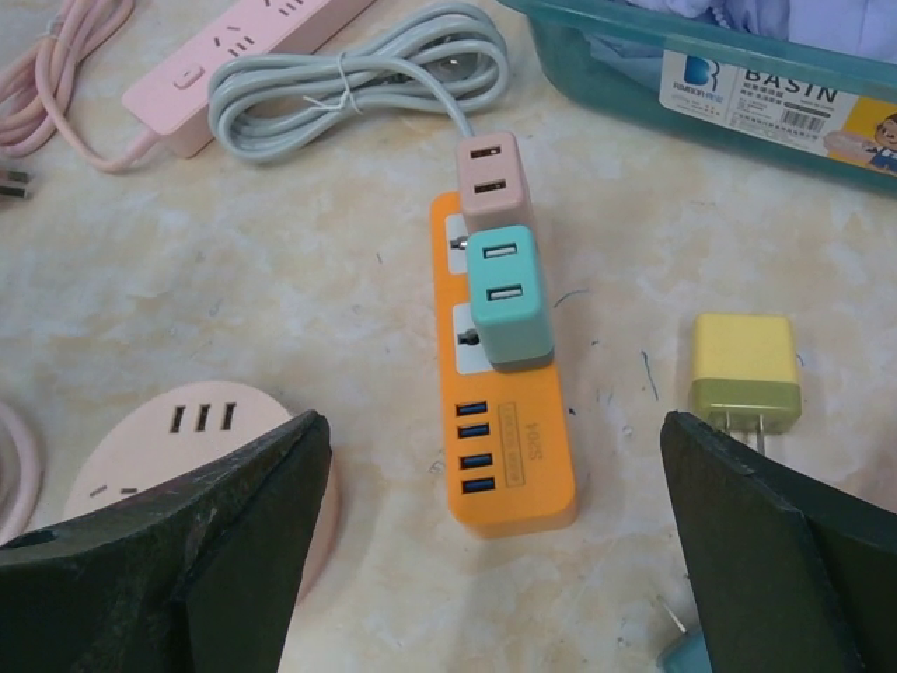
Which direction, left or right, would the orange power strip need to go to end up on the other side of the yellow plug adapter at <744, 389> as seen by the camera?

right

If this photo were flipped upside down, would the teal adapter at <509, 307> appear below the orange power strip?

yes

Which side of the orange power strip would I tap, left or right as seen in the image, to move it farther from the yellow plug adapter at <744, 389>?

right

